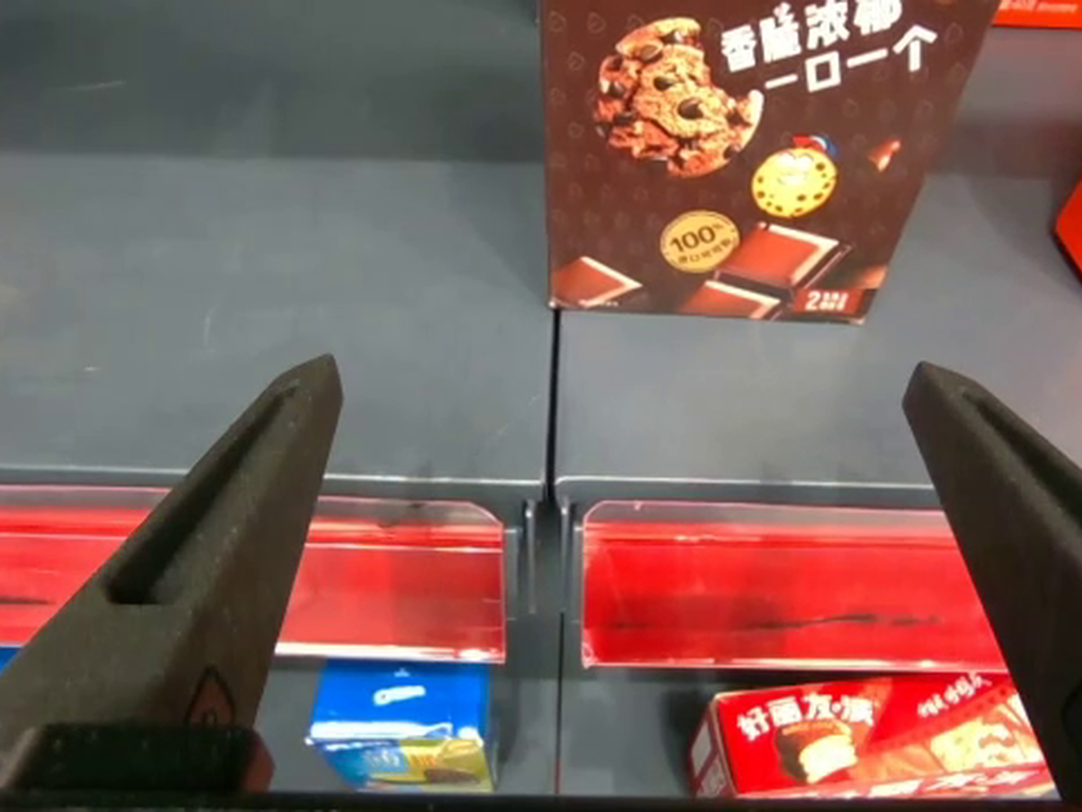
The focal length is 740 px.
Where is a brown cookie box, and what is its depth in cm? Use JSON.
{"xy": [747, 147], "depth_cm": 17.6}
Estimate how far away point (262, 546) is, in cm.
9.1
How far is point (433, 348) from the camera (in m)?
0.211
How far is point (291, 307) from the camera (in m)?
0.219
